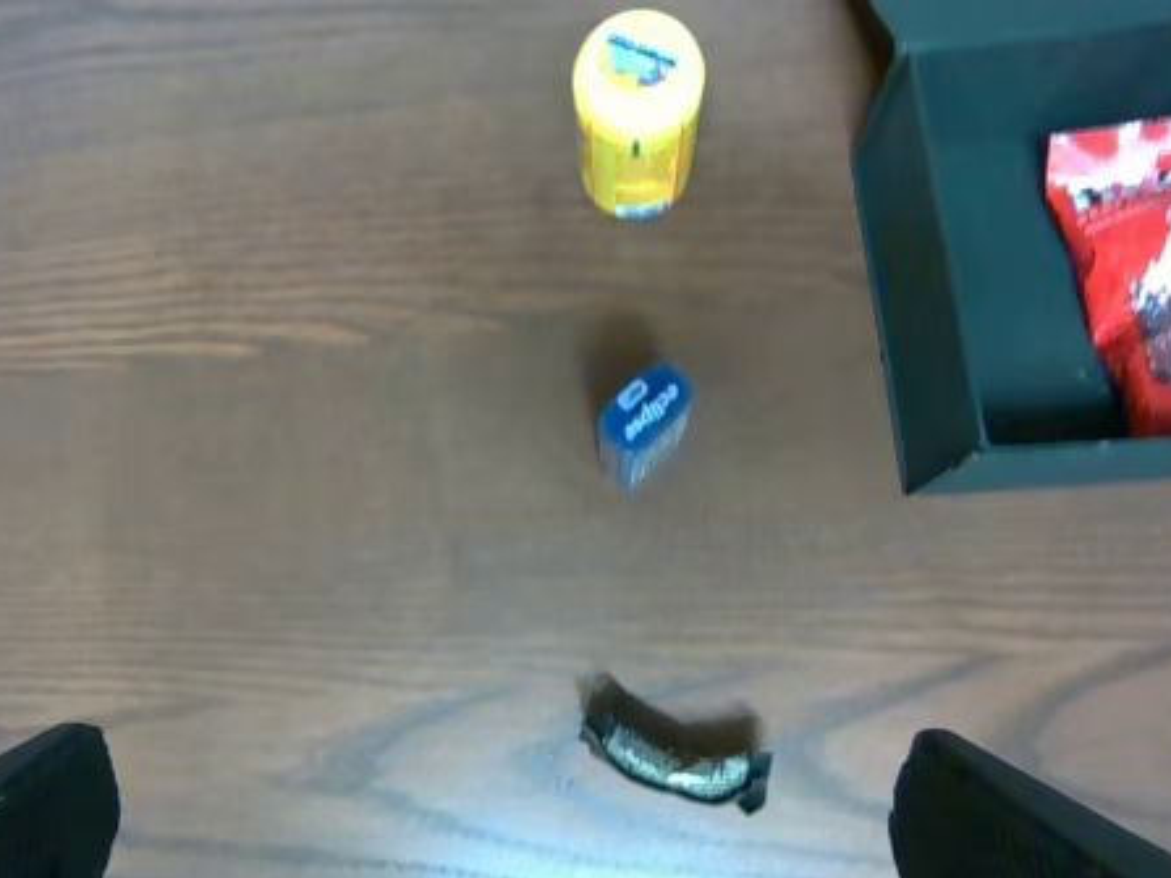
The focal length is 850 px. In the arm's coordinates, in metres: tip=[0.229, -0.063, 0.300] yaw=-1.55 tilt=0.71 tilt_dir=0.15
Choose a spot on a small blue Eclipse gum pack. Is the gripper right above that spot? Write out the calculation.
Small blue Eclipse gum pack: pixel (643, 420)
Spot straight below the gripper: (567, 711)
Gap right in the image: about 0.033 m
Gap up in the image: about 0.114 m
Image right, in the arm's axes = (cos(yaw), sin(yaw)) = (cos(-1.55), sin(-1.55)) = (0.021, -1.000)
Image up, in the arm's axes = (-sin(yaw), cos(yaw)) = (1.000, 0.021)
Move = gap right * image right + gap up * image up = 0.033 * (0.021, -1.000) + 0.114 * (1.000, 0.021) = (0.115, -0.031) m
Goal = tip + move = (0.229, -0.063) + (0.115, -0.031) = (0.344, -0.094) m
Length of the move = sqrt(0.115^2 + (-0.031)^2) = 0.119 m
Lined up (within 0.02 m)? 0.119 >= 0.02, so no
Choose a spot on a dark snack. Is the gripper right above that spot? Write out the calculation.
Dark snack: pixel (703, 761)
Spot straight below the gripper: (567, 711)
Gap right in the image: about 0.058 m
Gap up in the image: about -0.019 m
Image right, in the arm's axes = (cos(yaw), sin(yaw)) = (cos(-1.55), sin(-1.55)) = (0.021, -1.000)
Image up, in the arm's axes = (-sin(yaw), cos(yaw)) = (1.000, 0.021)
Move = gap right * image right + gap up * image up = 0.058 * (0.021, -1.000) + (-0.019) * (1.000, 0.021) = (-0.018, -0.058) m
Goal = tip + move = (0.229, -0.063) + (-0.018, -0.058) = (0.211, -0.121) m
Length of the move = sqrt((-0.018)^2 + (-0.058)^2) = 0.061 m
Lined up (within 0.02 m)? 0.061 >= 0.02, so no
